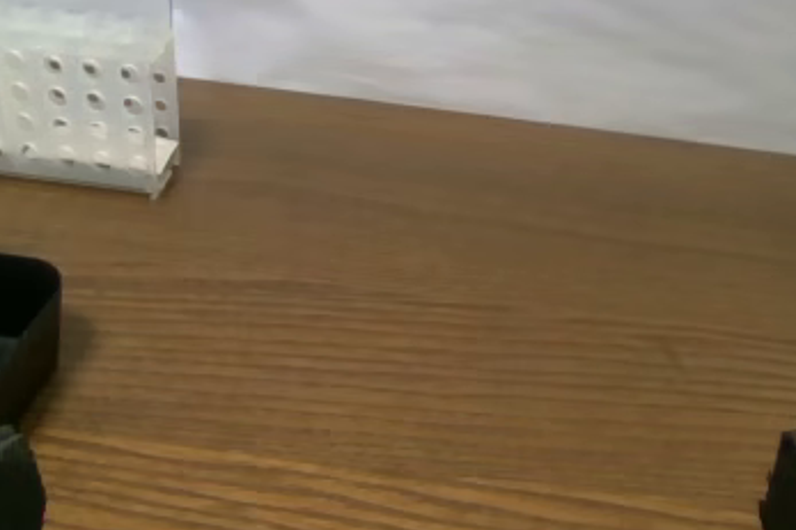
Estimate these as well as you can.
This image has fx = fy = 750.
the tray located at (14,294) sideways distance from gripper	Left: 18.6 cm
measured depth of the tray located at (14,294)	33.2 cm
